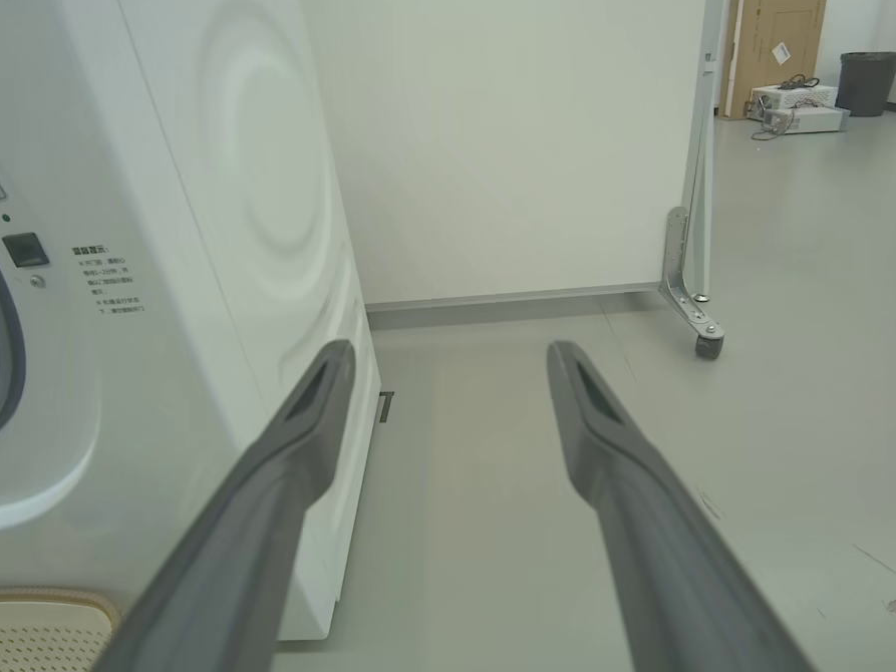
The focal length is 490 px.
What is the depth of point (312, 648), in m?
0.54
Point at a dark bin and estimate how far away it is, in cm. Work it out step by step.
Location: (868, 80)
Endpoints: (839, 80), (891, 85)
Size in the image = √((891 - 839)² + (85 - 80)²) = 52 px
Physical size ≈ 27.9 cm
Depth = focal length · physical size / size in the image = 490 · 27.9 / 52 = 262.9 cm
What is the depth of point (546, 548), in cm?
59.9
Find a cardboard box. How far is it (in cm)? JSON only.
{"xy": [777, 34], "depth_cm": 272.3}
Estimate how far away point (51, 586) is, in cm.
47.0
